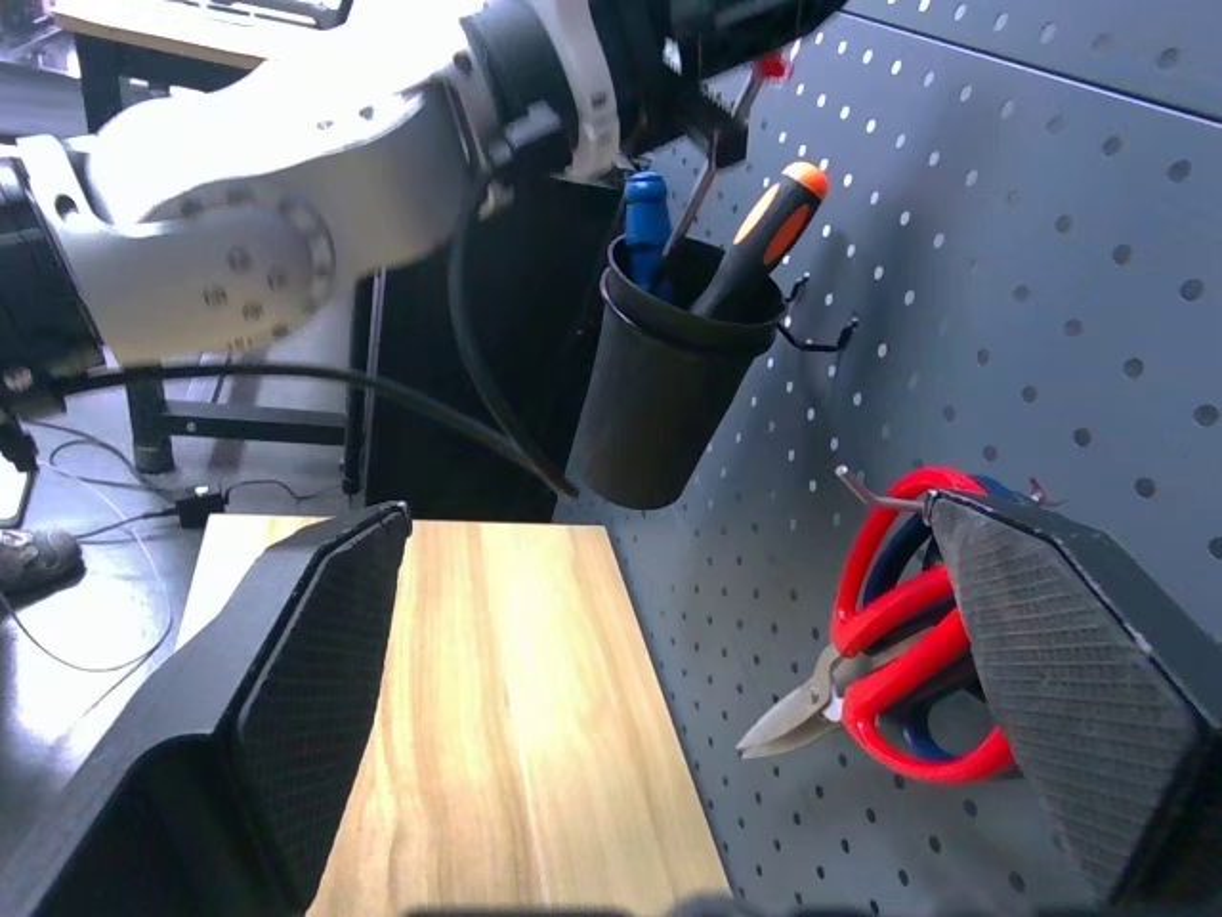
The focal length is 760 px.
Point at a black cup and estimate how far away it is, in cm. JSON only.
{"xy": [673, 367], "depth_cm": 31.9}
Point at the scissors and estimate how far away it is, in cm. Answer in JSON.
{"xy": [898, 654], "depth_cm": 23.7}
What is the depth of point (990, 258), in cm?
26.0
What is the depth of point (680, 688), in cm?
46.3
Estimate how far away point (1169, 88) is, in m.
0.21
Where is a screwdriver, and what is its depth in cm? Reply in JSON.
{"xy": [787, 209], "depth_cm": 31.1}
